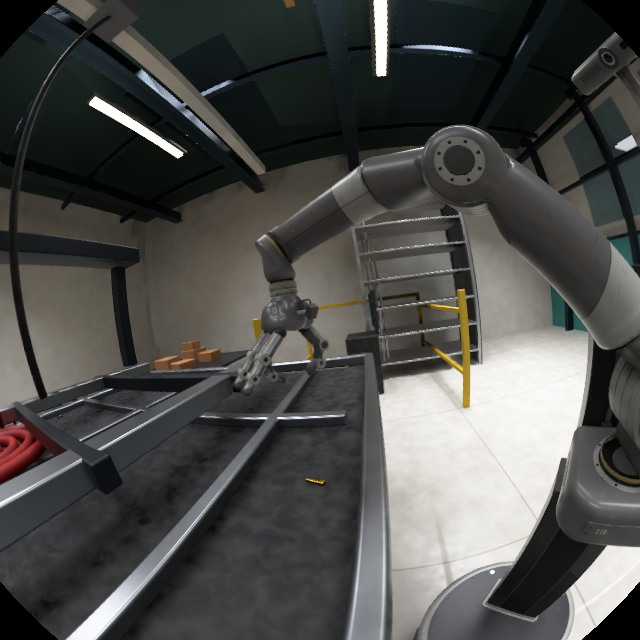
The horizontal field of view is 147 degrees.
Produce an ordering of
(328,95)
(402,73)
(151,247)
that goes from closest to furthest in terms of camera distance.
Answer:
(402,73) < (328,95) < (151,247)

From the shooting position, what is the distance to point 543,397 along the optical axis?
74.70 inches

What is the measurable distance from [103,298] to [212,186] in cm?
424.0

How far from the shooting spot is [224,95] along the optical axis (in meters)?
2.567

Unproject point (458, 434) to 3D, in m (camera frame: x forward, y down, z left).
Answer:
(1.885, 1.057, -1.278)

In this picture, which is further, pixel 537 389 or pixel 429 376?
pixel 429 376

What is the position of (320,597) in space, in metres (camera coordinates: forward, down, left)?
(0.208, 0.423, -0.001)

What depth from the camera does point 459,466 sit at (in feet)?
4.790

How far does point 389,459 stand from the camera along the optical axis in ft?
5.921

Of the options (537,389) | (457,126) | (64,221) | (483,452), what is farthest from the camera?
(64,221)

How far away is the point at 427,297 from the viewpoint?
17.159ft

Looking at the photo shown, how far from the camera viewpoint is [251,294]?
5955 mm

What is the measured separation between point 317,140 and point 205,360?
4613 mm

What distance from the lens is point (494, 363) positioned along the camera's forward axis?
3375 millimetres

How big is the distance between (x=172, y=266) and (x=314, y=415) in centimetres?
726.8

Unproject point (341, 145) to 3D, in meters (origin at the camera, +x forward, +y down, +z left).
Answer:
(4.751, -4.020, -0.495)

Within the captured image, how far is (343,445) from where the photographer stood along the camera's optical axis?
69.1 cm

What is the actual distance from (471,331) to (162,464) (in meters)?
4.558

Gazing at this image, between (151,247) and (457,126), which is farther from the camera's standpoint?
(151,247)

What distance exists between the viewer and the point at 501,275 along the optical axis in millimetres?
4828

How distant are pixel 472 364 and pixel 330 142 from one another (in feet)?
17.580

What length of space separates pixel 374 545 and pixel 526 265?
696.0 cm
